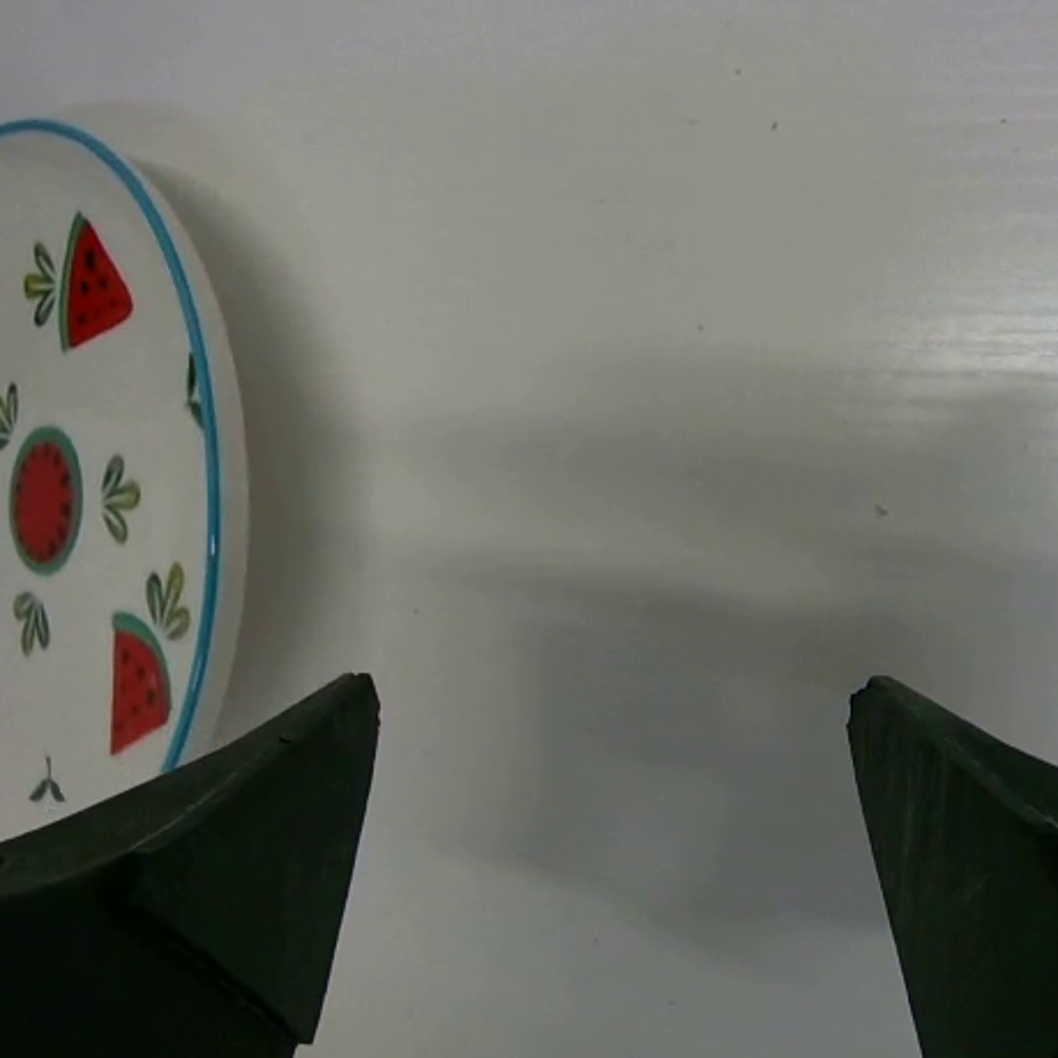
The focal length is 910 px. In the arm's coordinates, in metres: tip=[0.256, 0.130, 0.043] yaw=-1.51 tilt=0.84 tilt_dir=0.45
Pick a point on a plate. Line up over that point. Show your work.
Plate: pixel (63, 496)
Where the gripper would land: (713, 638)
Error right in the image ≈ -0.199 m
Error up in the image ≈ 0.030 m
Image right, in the arm's axes = (cos(yaw), sin(yaw)) = (cos(-1.51), sin(-1.51)) = (0.061, -0.998)
Image up, in the arm's axes = (-sin(yaw), cos(yaw)) = (0.998, 0.061)
Move = error right * image right + error up * image up = -0.199 * (0.061, -0.998) + 0.030 * (0.998, 0.061) = (0.018, 0.200) m
New position = tip + move = (0.256, 0.130) + (0.018, 0.200) = (0.274, 0.330) m
Distance to move = sqrt(0.018^2 + 0.200^2) = 0.201 m
Lined up before moving (within 0.02 m)? 0.201 >= 0.02, so no
